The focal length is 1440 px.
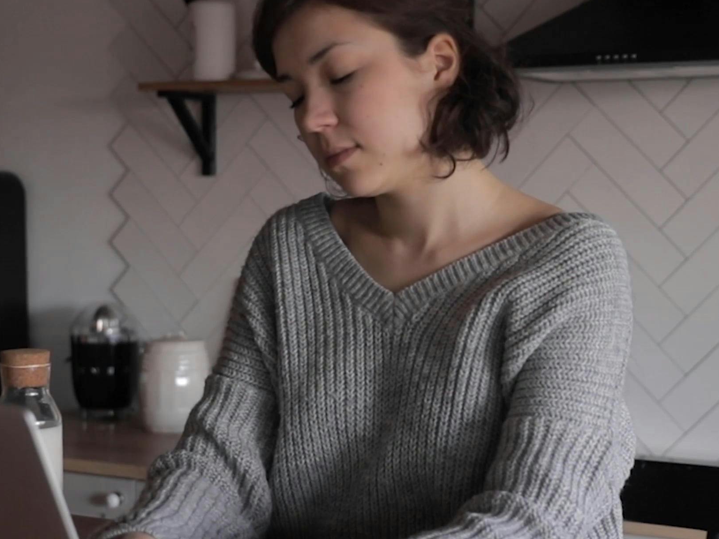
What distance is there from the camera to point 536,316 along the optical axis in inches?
53.0

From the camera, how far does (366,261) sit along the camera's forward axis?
1544mm

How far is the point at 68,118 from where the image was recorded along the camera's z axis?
335cm

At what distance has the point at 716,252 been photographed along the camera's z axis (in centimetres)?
265

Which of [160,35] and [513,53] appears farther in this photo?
[160,35]

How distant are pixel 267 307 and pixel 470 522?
461 millimetres

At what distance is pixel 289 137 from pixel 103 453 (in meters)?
0.78

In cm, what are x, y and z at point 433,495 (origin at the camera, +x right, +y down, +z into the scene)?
(7, 22, 140)

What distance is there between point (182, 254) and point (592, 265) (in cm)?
193

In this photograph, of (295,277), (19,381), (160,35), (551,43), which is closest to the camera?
(19,381)

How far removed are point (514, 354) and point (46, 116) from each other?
2259 millimetres

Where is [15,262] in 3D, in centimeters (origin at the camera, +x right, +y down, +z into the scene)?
(-80, -1, 336)

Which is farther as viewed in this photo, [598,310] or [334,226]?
[334,226]

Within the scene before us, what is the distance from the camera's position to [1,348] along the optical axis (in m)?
3.31

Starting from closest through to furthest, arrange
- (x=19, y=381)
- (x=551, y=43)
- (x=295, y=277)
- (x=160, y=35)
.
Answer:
(x=19, y=381), (x=295, y=277), (x=551, y=43), (x=160, y=35)

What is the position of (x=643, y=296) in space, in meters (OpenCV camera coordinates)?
(0.54, 0.05, 2.72)

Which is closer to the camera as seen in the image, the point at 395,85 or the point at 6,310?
the point at 395,85

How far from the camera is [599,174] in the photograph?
2.74m

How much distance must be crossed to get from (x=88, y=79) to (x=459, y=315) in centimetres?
209

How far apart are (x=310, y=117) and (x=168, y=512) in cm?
41

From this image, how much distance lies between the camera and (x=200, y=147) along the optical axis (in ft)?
10.3

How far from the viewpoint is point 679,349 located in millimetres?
2687

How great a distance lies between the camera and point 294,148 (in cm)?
306
